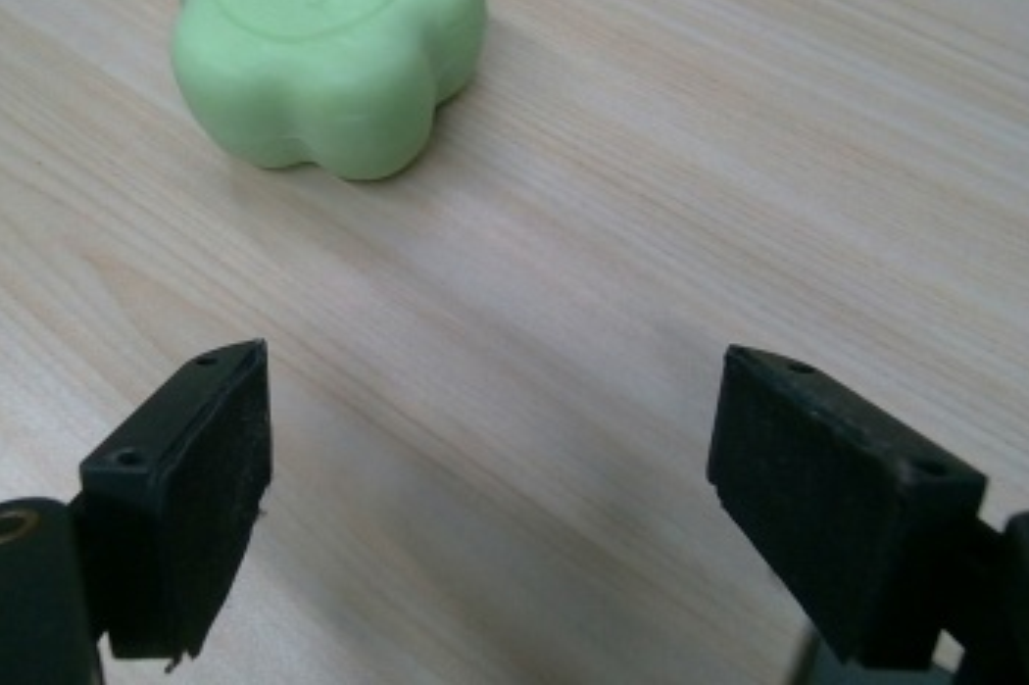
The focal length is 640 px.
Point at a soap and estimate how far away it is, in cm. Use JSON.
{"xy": [330, 69], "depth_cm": 11.7}
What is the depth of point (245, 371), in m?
0.084
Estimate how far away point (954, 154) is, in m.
0.144
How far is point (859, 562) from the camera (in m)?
0.067
